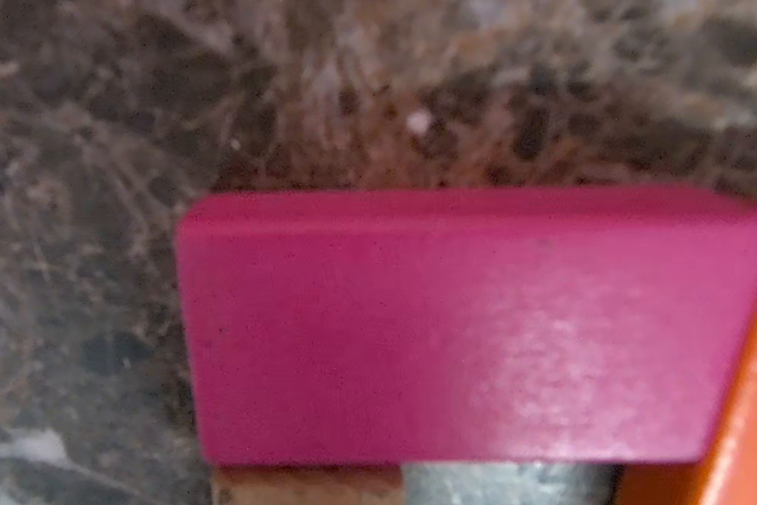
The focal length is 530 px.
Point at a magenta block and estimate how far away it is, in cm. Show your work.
Pixel: (458, 323)
Opposite edges: (186, 328), (748, 323)
Size in pixels = √((748 − 186)² + (328 − 323)²) = 562 px
True size ≈ 6.0 cm
Distance from the camera = focal length × true size / size in pixels = 530 × 6.0 / 562 = 5.7 cm
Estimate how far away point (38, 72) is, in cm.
6.2
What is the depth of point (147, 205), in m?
0.068
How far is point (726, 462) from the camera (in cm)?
6.3
